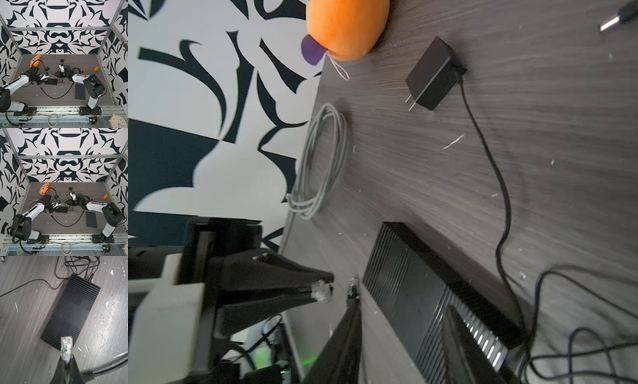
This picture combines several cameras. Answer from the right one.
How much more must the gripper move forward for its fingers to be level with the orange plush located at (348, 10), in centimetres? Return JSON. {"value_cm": 27.4}
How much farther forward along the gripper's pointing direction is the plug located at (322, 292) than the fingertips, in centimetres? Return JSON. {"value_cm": 7.3}
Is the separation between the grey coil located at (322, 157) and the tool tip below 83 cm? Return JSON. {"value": true}
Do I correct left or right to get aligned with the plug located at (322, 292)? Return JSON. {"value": "left"}
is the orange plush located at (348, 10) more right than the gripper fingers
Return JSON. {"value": false}
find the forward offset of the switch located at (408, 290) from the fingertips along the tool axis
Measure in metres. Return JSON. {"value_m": 0.074}
